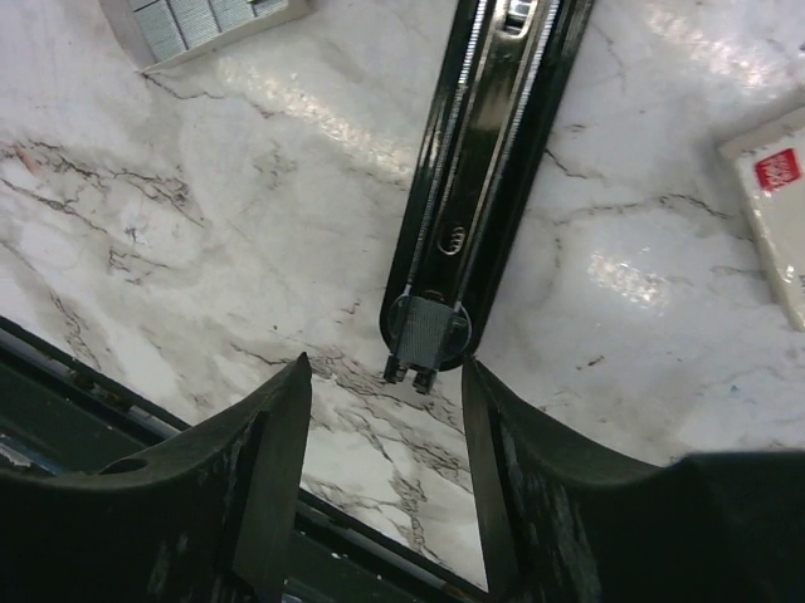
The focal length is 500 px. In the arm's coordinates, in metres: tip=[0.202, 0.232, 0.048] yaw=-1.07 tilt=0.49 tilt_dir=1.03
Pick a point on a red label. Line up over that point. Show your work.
Red label: pixel (777, 170)
Spot straight below the gripper: (403, 336)
Offset right in the picture ≈ 0.095 m
Offset up in the picture ≈ 0.060 m
Picture right, in the arm's axes = (cos(yaw), sin(yaw)) = (cos(-1.07), sin(-1.07)) = (0.480, -0.877)
Picture up, in the arm's axes = (-sin(yaw), cos(yaw)) = (0.877, 0.480)
Move = offset right × picture right + offset up × picture up = 0.095 × (0.480, -0.877) + 0.060 × (0.877, 0.480) = (0.098, -0.055) m
Target = tip + move = (0.202, 0.232) + (0.098, -0.055) = (0.300, 0.177) m
Length of the move = √(0.098² + (-0.055)²) = 0.112 m
Lined up already (within 0.02 m)? 0.112 ≥ 0.02, so no
